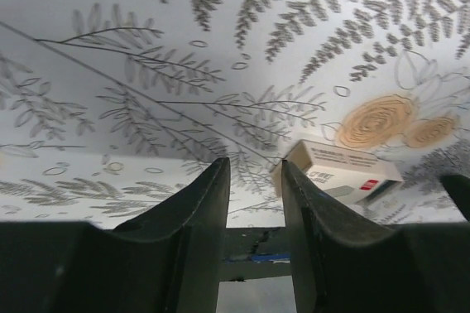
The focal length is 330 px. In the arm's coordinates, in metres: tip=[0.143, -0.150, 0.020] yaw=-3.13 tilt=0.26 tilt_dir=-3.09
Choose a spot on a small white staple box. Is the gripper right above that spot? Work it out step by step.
Small white staple box: pixel (352, 175)
Going straight down, the gripper lands at: (251, 153)
Error right in the image ≈ 0.048 m
Error up in the image ≈ -0.013 m
Image right, in the arm's axes = (cos(yaw), sin(yaw)) = (cos(-3.13), sin(-3.13)) = (-1.000, -0.012)
Image up, in the arm's axes = (-sin(yaw), cos(yaw)) = (0.012, -1.000)
Move = error right × image right + error up × image up = 0.048 × (-1.000, -0.012) + (-0.013) × (0.012, -1.000) = (-0.048, 0.012) m
Target = tip + move = (0.143, -0.150) + (-0.048, 0.012) = (0.095, -0.138) m
Distance to move = √((-0.048)² + 0.012²) = 0.049 m
Lined up (within 0.02 m)? 0.049 ≥ 0.02, so no
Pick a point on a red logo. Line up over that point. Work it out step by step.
Red logo: pixel (370, 183)
Going straight down, the gripper lands at: (251, 153)
Error right in the image ≈ 0.061 m
Error up in the image ≈ -0.025 m
Image right, in the arm's axes = (cos(yaw), sin(yaw)) = (cos(-3.13), sin(-3.13)) = (-1.000, -0.012)
Image up, in the arm's axes = (-sin(yaw), cos(yaw)) = (0.012, -1.000)
Move = error right × image right + error up × image up = 0.061 × (-1.000, -0.012) + (-0.025) × (0.012, -1.000) = (-0.061, 0.024) m
Target = tip + move = (0.143, -0.150) + (-0.061, 0.024) = (0.082, -0.126) m
Distance to move = √((-0.061)² + 0.024²) = 0.066 m
Lined up to begin with (within 0.02 m)? 0.066 ≥ 0.02, so no
